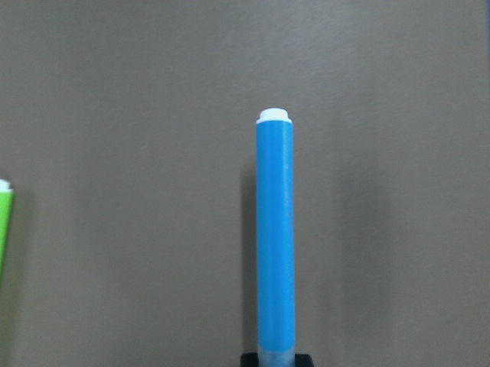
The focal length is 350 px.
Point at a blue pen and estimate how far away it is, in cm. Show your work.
Location: (274, 125)
Edges: (257, 238), (292, 237)
Apparent size = √((292 - 257)² + (238 - 237)²) = 35 px
True size ≈ 1.4 cm
Depth = focal length · true size / apparent size = 350 · 1.4 / 35 = 14.0 cm
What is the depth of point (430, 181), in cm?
18.9
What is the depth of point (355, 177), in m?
0.190
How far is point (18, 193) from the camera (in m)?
0.193
